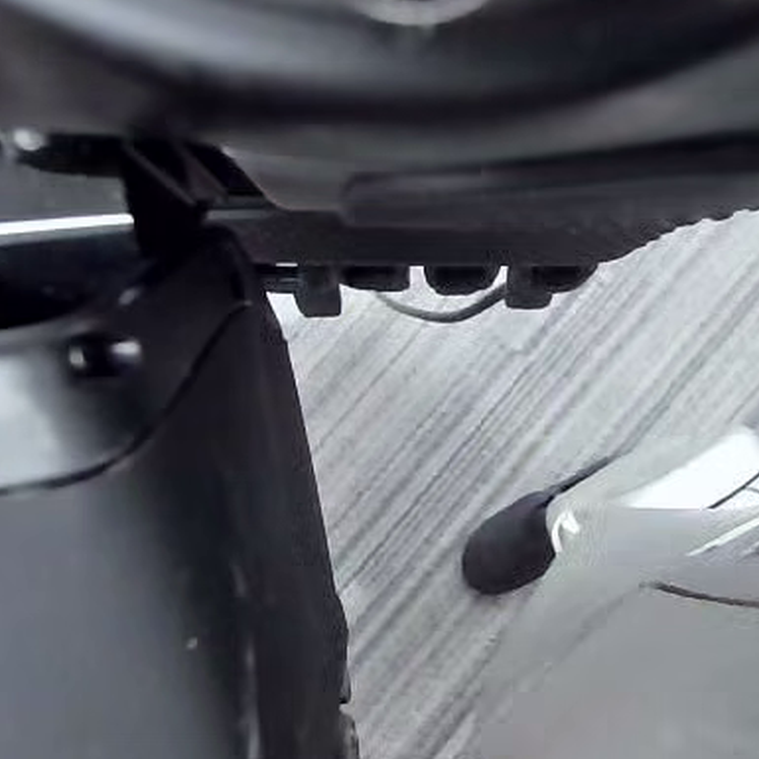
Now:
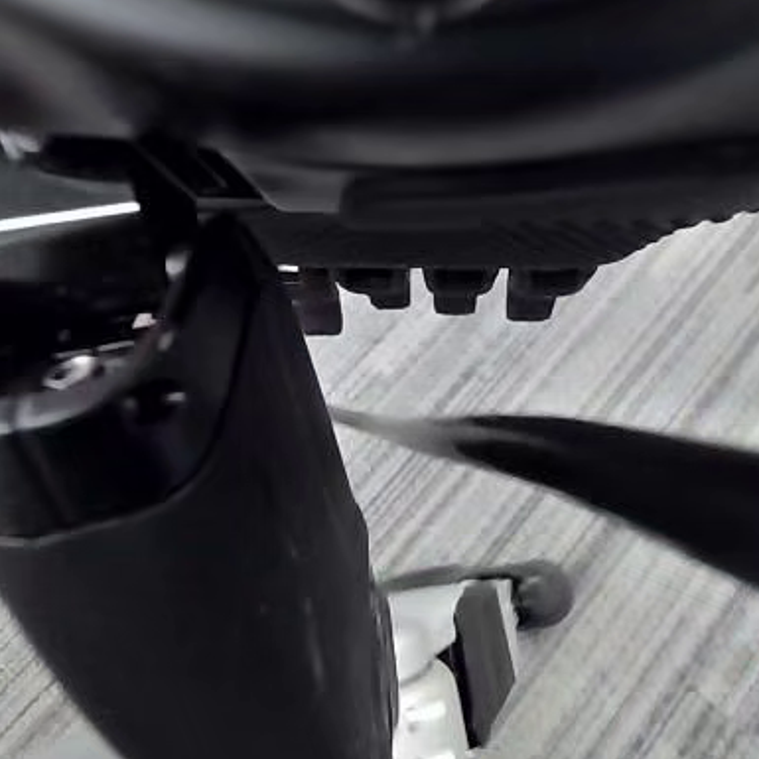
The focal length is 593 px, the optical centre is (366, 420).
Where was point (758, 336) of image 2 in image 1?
out of view
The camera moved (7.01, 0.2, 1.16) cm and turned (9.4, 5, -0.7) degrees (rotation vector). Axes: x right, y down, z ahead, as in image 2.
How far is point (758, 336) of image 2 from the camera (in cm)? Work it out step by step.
Same point in image 1: out of view, so can't triangulate
Depth by eye ≈ 64.0 cm
